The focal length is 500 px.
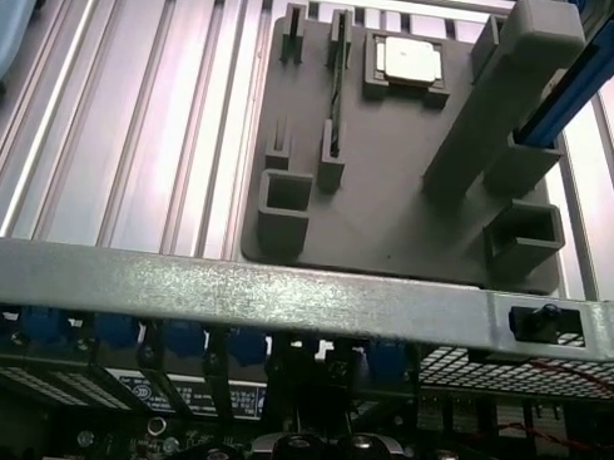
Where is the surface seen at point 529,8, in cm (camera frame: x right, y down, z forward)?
(10.1, -10.1, 22.9)

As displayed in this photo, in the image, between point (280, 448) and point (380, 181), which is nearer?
point (280, 448)

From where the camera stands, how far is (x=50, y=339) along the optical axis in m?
0.145

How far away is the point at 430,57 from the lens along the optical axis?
0.391m

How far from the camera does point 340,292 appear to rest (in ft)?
0.408

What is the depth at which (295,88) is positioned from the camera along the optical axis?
37.9 cm

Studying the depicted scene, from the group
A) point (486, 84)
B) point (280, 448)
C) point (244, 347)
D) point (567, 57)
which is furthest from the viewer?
point (486, 84)

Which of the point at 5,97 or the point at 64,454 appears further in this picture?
the point at 5,97

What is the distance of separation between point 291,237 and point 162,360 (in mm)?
156

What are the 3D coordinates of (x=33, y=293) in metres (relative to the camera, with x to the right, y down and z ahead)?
(-0.065, 0.015, 0.115)

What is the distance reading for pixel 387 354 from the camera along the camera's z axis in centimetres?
14.8

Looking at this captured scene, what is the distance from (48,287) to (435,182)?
27.2 cm

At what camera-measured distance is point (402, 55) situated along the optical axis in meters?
0.387

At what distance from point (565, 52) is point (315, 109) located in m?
0.182

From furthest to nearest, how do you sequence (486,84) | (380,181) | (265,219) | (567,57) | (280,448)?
(380,181)
(265,219)
(486,84)
(567,57)
(280,448)

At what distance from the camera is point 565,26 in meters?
0.225

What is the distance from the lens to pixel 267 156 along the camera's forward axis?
317 millimetres

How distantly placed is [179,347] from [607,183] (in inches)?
14.12

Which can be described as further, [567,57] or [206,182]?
[206,182]

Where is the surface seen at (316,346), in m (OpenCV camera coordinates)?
(0.003, 0.038, 0.157)

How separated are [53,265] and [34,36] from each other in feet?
1.133

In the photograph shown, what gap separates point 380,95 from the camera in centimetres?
38.1
